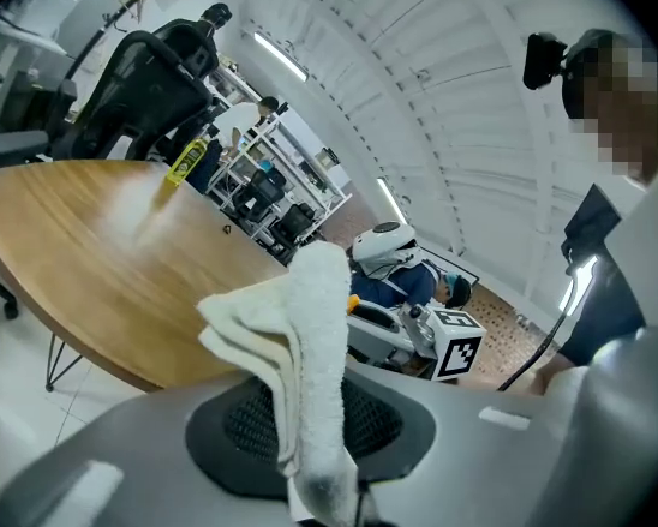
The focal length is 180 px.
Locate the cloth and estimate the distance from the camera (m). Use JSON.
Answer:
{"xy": [315, 355], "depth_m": 0.078}

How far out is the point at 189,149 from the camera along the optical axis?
0.374 meters

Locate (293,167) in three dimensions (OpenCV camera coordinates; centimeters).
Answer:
(-66.2, -190.2, 331.4)

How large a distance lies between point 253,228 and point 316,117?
8.986ft

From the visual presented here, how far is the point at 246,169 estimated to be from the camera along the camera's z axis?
305.6cm

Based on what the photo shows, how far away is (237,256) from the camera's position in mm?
440

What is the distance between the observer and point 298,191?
3.993 metres

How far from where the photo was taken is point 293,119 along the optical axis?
357.5 centimetres

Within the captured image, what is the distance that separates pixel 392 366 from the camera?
0.573 ft

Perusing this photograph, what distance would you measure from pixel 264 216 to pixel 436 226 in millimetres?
3472

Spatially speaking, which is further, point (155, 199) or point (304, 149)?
point (304, 149)

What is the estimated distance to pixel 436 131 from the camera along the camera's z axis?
6.262 feet

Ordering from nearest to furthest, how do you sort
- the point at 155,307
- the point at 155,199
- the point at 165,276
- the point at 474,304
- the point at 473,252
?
the point at 155,307, the point at 165,276, the point at 155,199, the point at 474,304, the point at 473,252

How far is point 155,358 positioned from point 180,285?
124 mm

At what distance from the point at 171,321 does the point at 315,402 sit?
0.204 metres

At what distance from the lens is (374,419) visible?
6.3cm

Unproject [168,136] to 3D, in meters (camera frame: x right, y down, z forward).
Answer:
(-1.718, -1.466, 1.331)

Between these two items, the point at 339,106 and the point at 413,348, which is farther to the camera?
the point at 339,106
